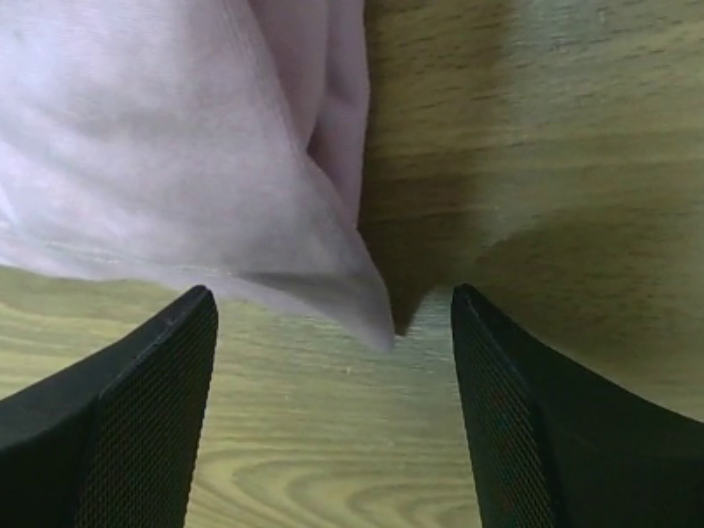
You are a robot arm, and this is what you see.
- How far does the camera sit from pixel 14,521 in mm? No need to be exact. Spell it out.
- sixty-five millimetres
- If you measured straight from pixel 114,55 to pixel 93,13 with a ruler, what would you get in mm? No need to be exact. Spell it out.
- seven millimetres
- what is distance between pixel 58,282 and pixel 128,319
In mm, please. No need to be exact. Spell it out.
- twenty-eight millimetres
